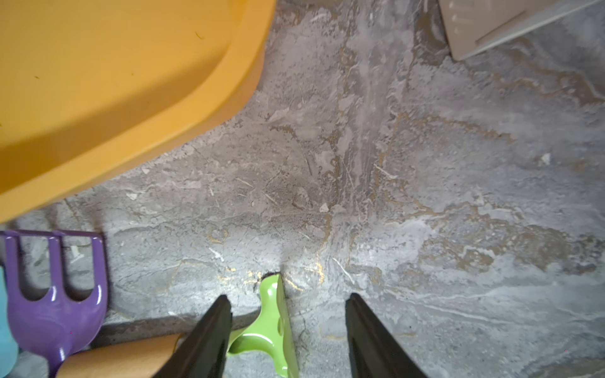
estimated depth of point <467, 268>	146 millimetres
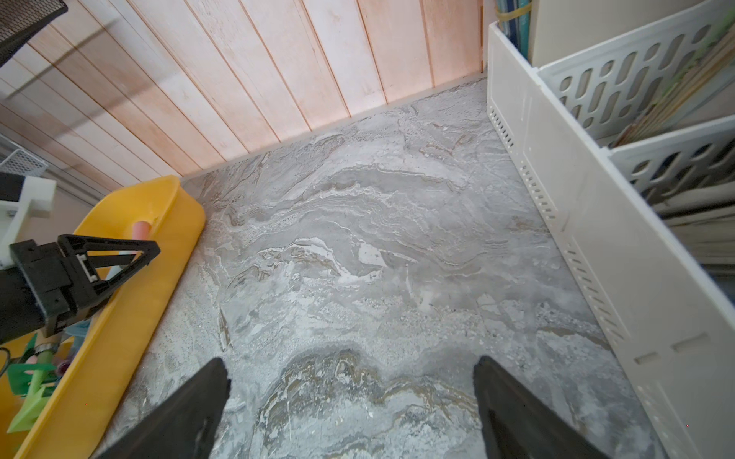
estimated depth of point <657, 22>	157 millimetres
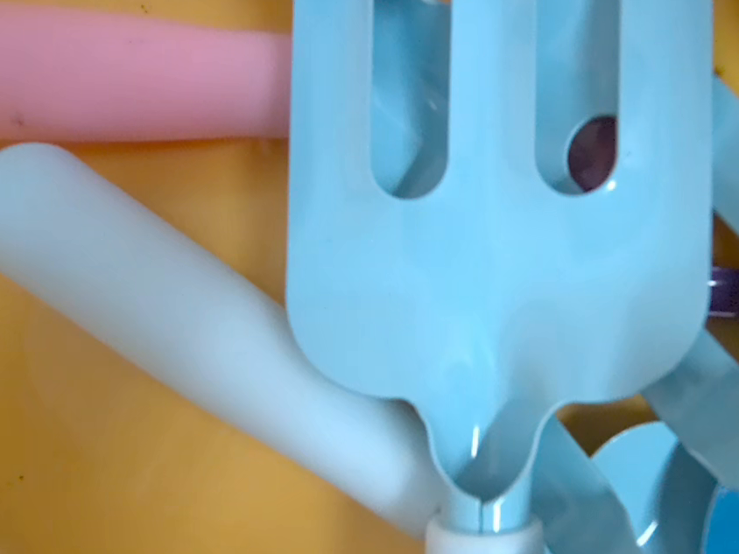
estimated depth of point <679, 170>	79 millimetres
